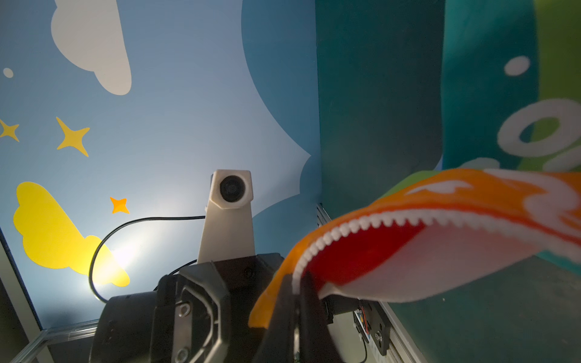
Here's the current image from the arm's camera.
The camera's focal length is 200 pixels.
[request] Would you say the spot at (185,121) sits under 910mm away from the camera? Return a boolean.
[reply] true
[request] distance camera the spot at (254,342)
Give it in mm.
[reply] 128
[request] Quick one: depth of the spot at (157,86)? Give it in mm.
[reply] 575
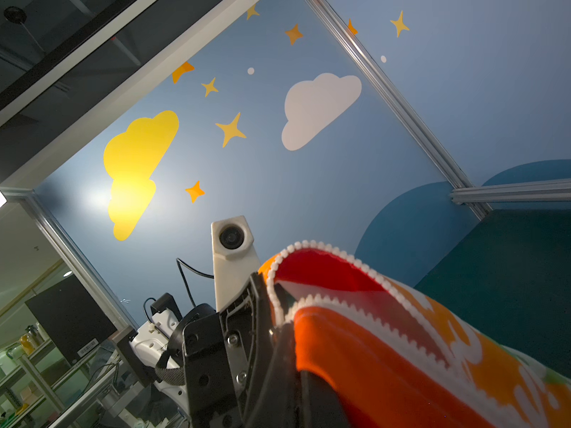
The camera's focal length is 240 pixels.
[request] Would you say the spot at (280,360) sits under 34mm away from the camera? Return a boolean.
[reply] false
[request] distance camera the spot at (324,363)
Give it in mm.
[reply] 70
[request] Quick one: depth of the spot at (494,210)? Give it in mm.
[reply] 690
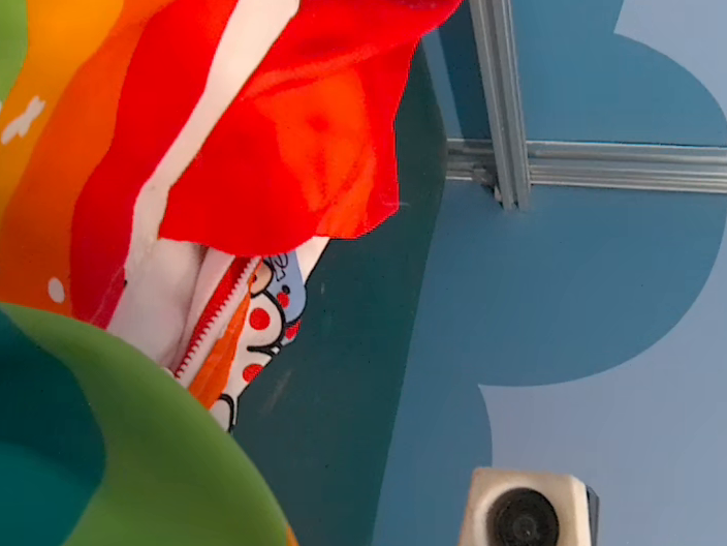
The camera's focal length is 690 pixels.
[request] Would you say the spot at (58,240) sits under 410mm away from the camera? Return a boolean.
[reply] true
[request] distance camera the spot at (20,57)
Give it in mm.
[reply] 189
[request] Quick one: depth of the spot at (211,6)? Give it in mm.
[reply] 257
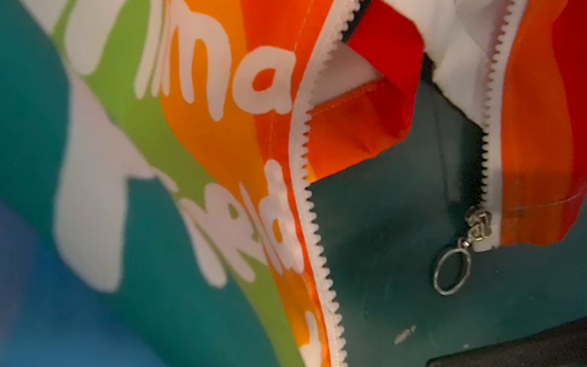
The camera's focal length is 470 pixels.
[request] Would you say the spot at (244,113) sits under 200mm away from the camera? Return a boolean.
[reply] true
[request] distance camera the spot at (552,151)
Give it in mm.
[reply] 185
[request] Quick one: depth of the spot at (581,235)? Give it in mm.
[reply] 244
